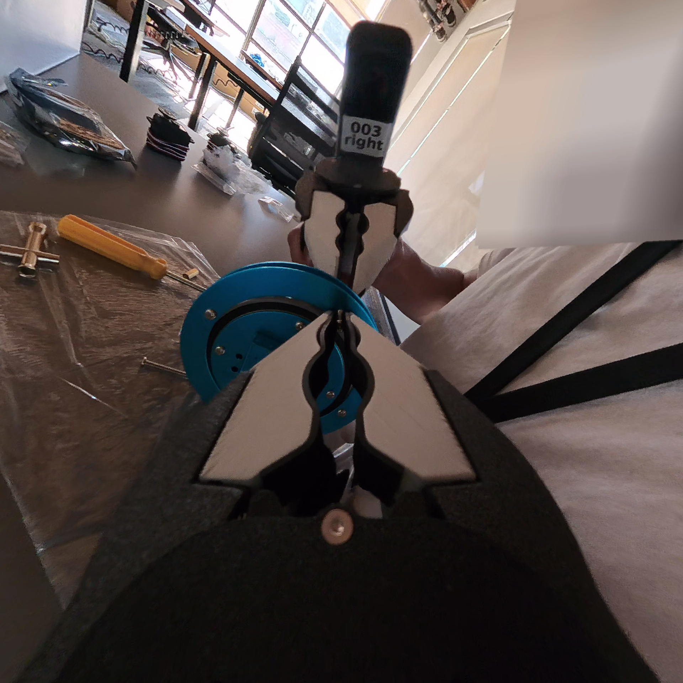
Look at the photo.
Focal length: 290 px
Check whether the distance from the camera to the brass spacer at <191, 274> is below 50cm.
=> yes
Is it more than 7cm from the camera to the blue double-flanged metal wheel at <207, 332>?
=> yes
how far away is the yellow-handled screwdriver at <111, 245> from the loose screw at <162, 366>
Use cm. No need to be exact.
=> 11cm
For the metal cross wrench at <27, 255> and the yellow-handled screwdriver at <111, 245>, whose distance to the camera is larger?
=> the yellow-handled screwdriver
Is the white shirt at <569, 445> located more distant from the camera compared to the loose screw at <162, 366>?
=> no
Determine the distance from the blue double-flanged metal wheel at <207, 332> to the point at <655, 406>. Use cm. No need to be exact.
=> 23cm
What's the camera depth reading for the point at <148, 208> (cm)? No need to be exact.
=> 29cm
Taking the point at <483, 443> as the closer one, how much farther is the point at <389, 36> (cm)? No need to be exact.
=> 10cm
